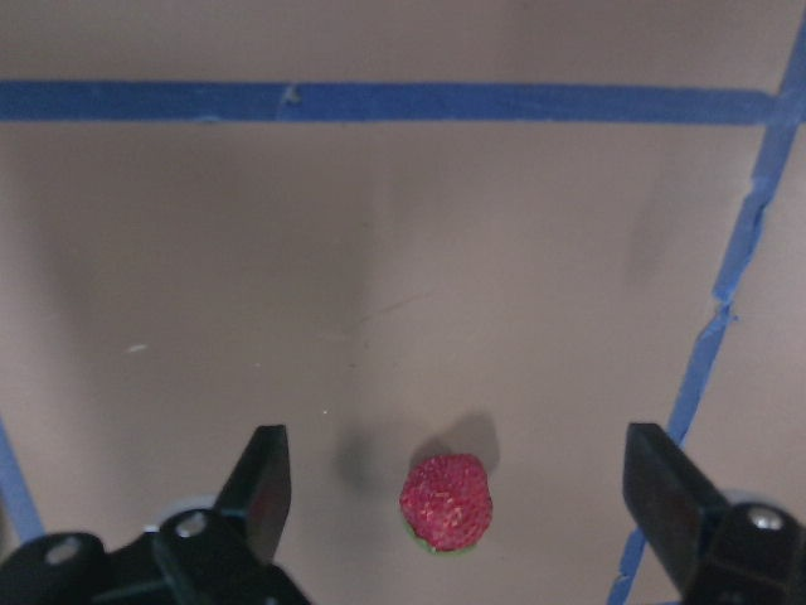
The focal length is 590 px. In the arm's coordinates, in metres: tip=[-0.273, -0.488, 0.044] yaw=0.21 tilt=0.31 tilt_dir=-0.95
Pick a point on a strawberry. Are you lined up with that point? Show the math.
Strawberry: at (446, 503)
Where the gripper would land: (435, 363)
Gap right in the picture ≈ 0.001 m
Gap up in the picture ≈ -0.039 m
Picture right, in the arm's axes = (cos(yaw), sin(yaw)) = (cos(0.21), sin(0.21)) = (0.978, 0.208)
Picture up, in the arm's axes = (-sin(yaw), cos(yaw)) = (-0.208, 0.978)
Move = gap right × picture right + gap up × picture up = 0.001 × (0.978, 0.208) + (-0.039) × (-0.208, 0.978) = (0.009, -0.038) m
Target = tip + move = (-0.273, -0.488) + (0.009, -0.038) = (-0.264, -0.526) m
Length of the move = √(0.009² + (-0.038)²) = 0.039 m
Lined up (within 0.02 m)? 0.039 ≥ 0.02, so no
